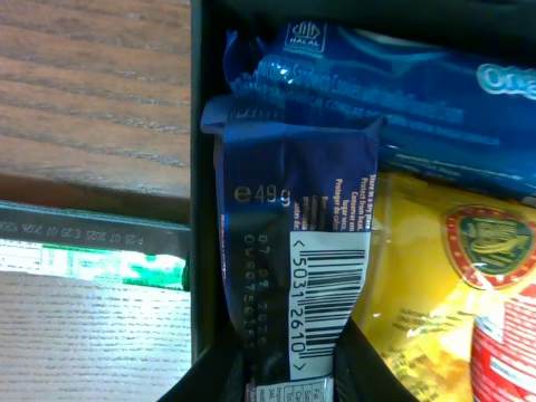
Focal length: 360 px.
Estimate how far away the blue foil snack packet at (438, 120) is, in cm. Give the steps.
True size ≈ 3.4 cm
Edges: (425, 177), (456, 51)
Size in pixels = √((456 − 425)² + (177 − 51)²) = 130 px
Distance from the camera = focal length × true size ÷ size in pixels = 360 × 3.4 ÷ 130 = 9.4 cm
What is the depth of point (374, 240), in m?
0.10
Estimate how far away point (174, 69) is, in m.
0.16
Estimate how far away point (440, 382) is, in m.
0.13
